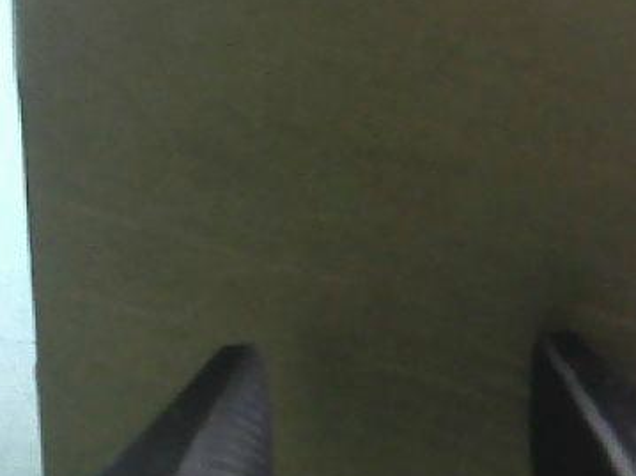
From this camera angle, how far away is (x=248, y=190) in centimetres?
12.5

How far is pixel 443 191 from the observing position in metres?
0.115

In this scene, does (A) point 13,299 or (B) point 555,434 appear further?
(A) point 13,299

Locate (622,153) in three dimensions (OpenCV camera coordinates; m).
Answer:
(0.037, -0.010, 0.104)

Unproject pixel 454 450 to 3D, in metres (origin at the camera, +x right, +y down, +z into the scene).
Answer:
(0.021, 0.032, 0.133)

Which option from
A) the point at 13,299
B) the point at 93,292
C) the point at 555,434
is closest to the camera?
the point at 555,434

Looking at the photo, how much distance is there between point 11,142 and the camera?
539mm

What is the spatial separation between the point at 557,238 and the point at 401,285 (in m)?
0.023

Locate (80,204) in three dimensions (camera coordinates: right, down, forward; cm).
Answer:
(-3.6, -0.5, 13.7)

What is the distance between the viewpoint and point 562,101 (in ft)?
0.342

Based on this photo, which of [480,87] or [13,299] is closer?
[480,87]

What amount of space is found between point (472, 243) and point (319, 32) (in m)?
0.035

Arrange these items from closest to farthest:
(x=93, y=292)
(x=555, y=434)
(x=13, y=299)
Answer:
(x=555, y=434) < (x=93, y=292) < (x=13, y=299)

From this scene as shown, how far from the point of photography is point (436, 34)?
0.347ft

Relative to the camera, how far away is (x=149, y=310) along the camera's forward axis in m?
0.142

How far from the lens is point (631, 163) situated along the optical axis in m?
0.104

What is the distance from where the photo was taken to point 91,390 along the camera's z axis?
156mm

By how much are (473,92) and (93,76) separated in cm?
5.4

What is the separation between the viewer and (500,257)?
4.58 inches

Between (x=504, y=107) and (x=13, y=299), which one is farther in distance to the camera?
(x=13, y=299)
